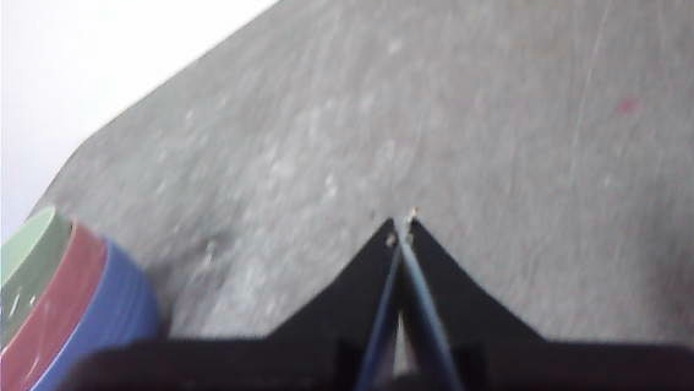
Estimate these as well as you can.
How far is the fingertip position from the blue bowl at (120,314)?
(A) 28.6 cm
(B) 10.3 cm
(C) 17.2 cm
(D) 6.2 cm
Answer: (A) 28.6 cm
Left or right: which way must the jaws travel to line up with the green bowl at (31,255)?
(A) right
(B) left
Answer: (B) left
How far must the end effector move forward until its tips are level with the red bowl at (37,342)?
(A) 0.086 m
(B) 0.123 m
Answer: (B) 0.123 m
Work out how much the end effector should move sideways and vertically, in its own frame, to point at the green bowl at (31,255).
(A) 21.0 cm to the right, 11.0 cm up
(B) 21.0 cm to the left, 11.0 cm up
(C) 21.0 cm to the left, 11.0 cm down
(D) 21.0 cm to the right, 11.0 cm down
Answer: (C) 21.0 cm to the left, 11.0 cm down
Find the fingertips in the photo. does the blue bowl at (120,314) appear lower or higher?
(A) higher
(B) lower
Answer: (B) lower
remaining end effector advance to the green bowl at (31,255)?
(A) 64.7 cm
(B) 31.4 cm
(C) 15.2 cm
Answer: (C) 15.2 cm
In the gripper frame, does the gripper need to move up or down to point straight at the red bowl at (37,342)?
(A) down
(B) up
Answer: (A) down
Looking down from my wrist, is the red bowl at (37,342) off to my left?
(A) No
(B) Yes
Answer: (B) Yes
